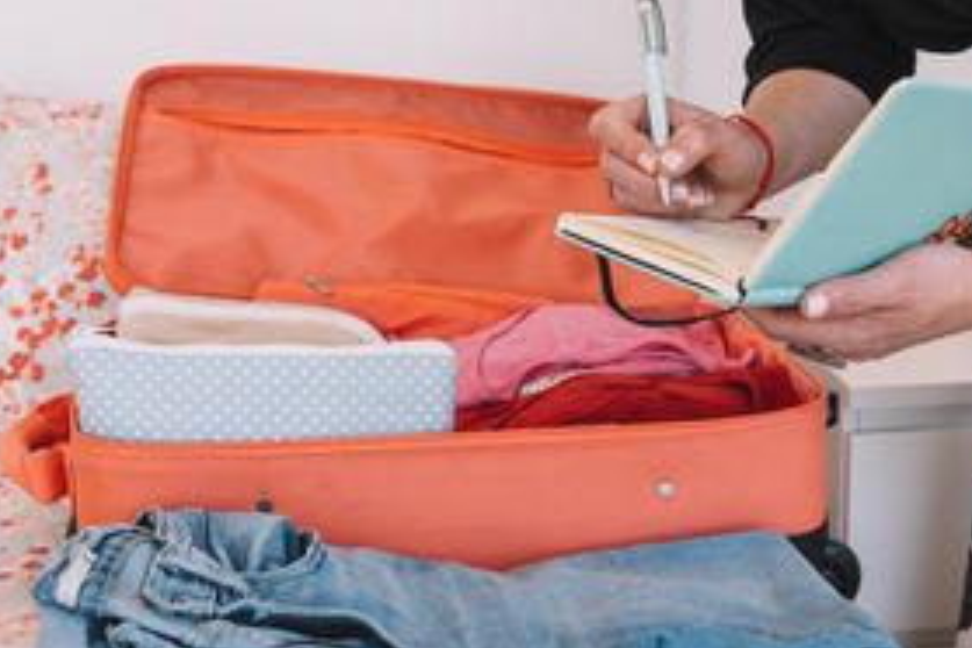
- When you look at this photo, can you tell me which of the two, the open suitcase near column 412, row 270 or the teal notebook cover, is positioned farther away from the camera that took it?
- the open suitcase
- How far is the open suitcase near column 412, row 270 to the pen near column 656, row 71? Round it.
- roughly 47 cm
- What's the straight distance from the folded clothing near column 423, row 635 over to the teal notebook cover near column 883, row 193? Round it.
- roughly 34 cm
